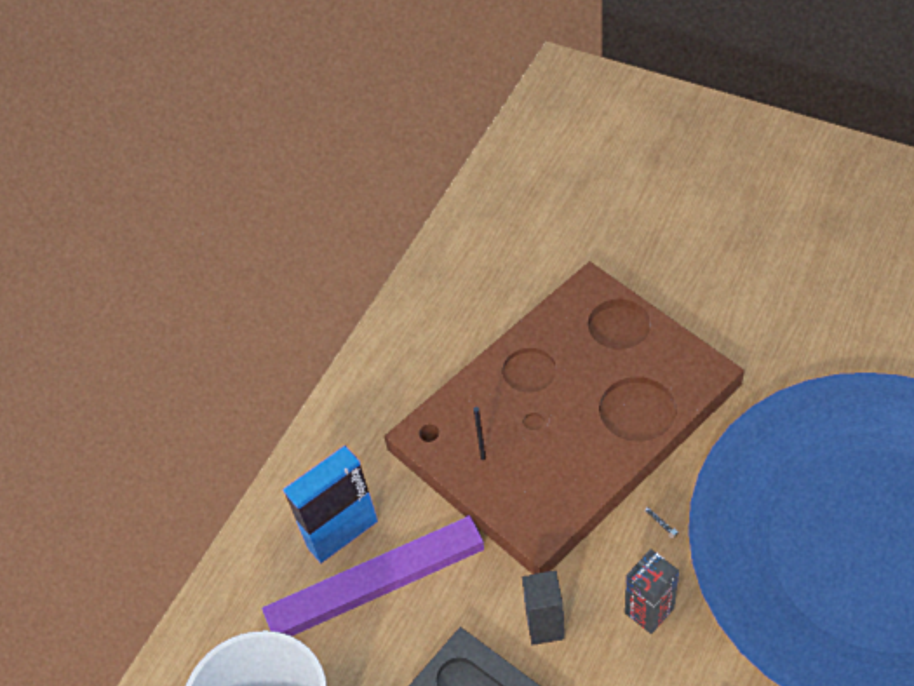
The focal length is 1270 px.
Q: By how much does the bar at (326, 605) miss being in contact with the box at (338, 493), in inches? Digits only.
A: 0.7
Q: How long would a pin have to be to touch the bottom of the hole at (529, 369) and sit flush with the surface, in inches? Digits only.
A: 0.2
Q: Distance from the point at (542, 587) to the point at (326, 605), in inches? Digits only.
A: 5.9
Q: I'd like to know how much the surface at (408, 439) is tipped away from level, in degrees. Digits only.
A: 1
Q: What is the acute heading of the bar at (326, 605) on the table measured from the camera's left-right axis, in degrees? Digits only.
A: 24
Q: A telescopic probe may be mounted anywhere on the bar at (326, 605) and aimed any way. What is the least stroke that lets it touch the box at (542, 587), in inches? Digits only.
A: 2.2
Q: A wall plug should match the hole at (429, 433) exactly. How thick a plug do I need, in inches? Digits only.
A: 0.6
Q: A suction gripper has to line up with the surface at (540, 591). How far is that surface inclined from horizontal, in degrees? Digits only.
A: 0
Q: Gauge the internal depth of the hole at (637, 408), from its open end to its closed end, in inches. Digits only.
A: 0.3
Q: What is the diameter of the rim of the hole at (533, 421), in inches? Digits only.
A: 0.6
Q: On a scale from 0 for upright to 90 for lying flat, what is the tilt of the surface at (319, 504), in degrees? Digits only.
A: 0
